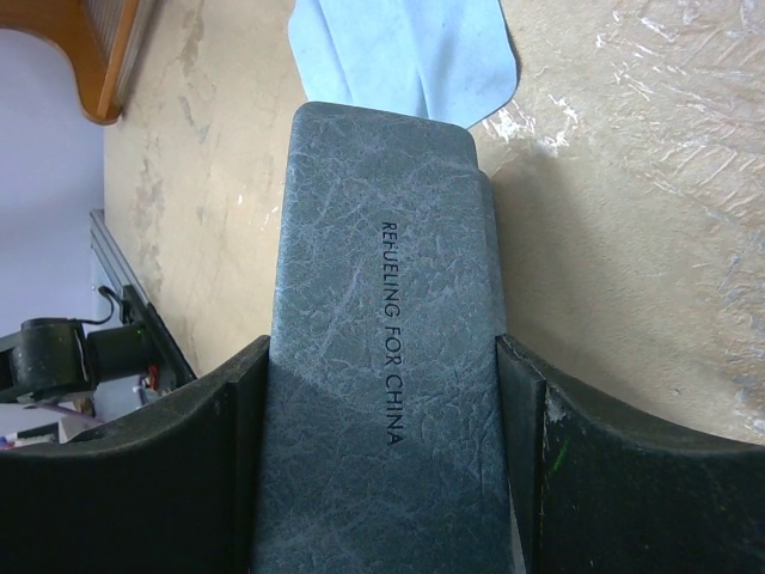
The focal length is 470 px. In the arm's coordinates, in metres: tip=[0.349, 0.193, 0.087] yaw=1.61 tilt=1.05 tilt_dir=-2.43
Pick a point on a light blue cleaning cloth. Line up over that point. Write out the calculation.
Light blue cleaning cloth: at (426, 59)
Going straight down, the gripper lands at: (516, 312)
Error right in the image ≈ -0.050 m
Error up in the image ≈ 0.114 m
Image right, in the arm's axes = (cos(yaw), sin(yaw)) = (cos(1.61), sin(1.61)) = (-0.039, 0.999)
Image up, in the arm's axes = (-sin(yaw), cos(yaw)) = (-0.999, -0.039)
Move = error right × image right + error up × image up = -0.050 × (-0.039, 0.999) + 0.114 × (-0.999, -0.039) = (-0.112, -0.054) m
Goal = tip + move = (0.349, 0.193) + (-0.112, -0.054) = (0.237, 0.139) m
Length of the move = √((-0.112)² + (-0.054)²) = 0.124 m
Already lined up (within 0.02 m)? 0.124 ≥ 0.02, so no
